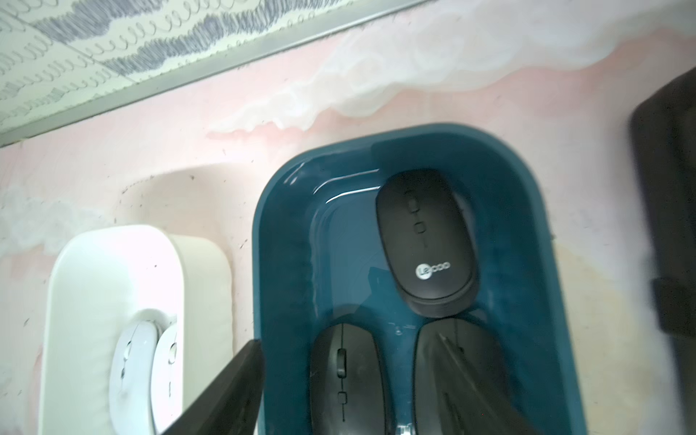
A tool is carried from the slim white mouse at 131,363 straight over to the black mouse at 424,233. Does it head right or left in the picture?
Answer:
right
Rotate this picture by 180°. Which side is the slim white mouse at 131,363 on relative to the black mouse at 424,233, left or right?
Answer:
right
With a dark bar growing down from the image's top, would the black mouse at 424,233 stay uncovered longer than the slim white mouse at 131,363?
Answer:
no
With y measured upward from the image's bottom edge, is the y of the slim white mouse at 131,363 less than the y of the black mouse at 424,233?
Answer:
yes
